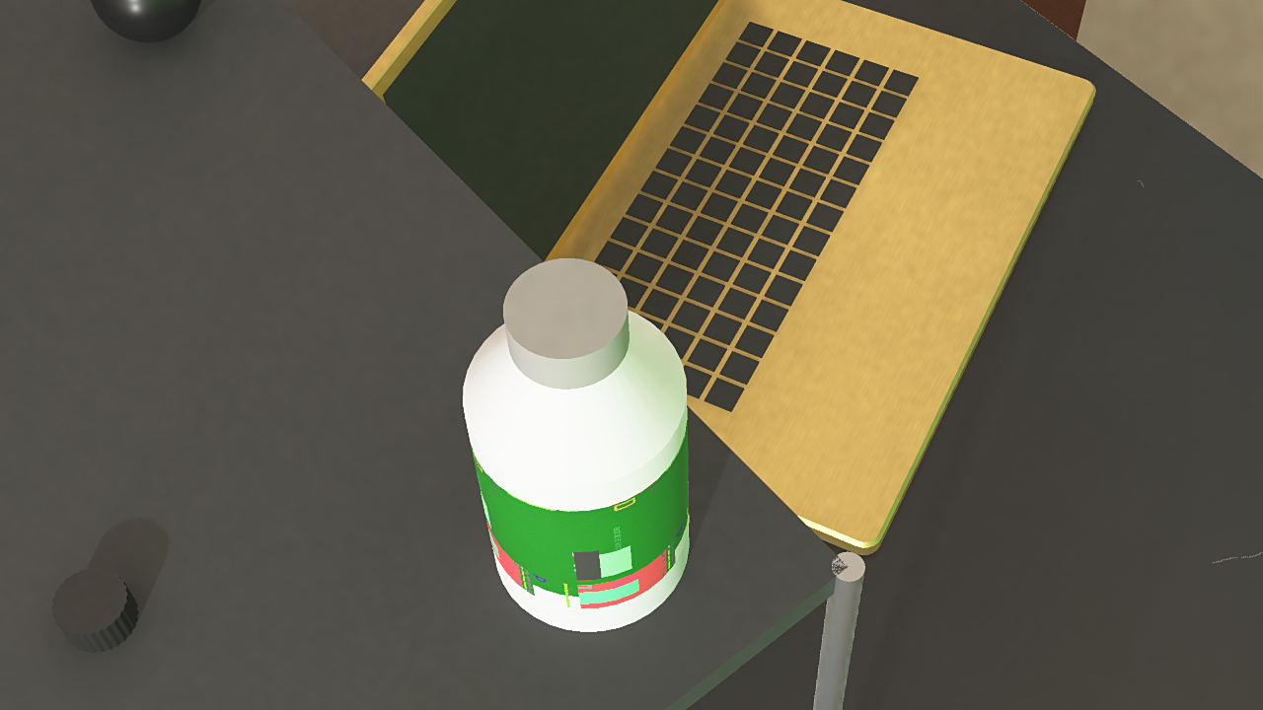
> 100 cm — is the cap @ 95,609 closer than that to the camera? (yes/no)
Yes
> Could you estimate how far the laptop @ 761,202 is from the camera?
98.4 cm
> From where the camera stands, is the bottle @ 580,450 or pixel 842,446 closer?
The bottle @ 580,450
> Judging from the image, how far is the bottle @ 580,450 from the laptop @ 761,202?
57.6 cm
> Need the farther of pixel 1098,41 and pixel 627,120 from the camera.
Pixel 1098,41
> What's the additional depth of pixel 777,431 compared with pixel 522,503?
45.6 cm
